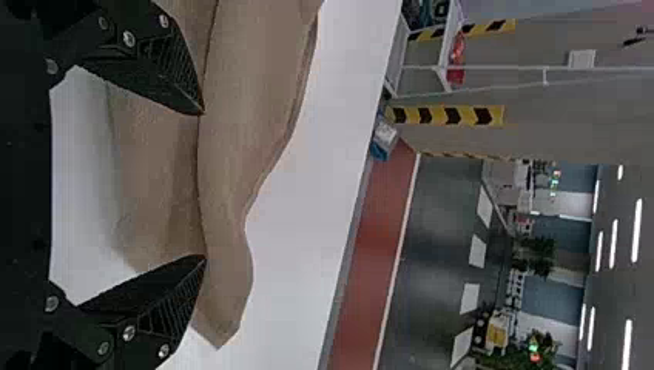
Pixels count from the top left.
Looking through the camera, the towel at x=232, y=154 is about 33.0 cm away.
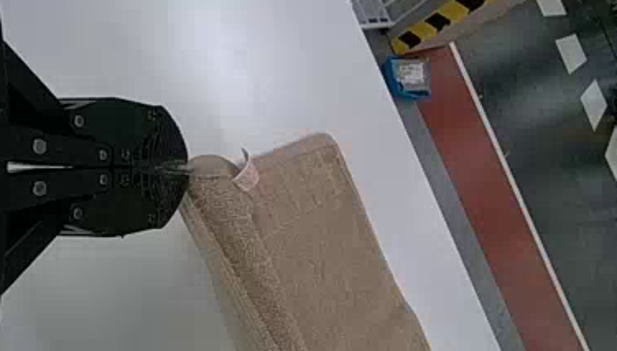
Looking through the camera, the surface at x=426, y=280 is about 47.4 cm away.
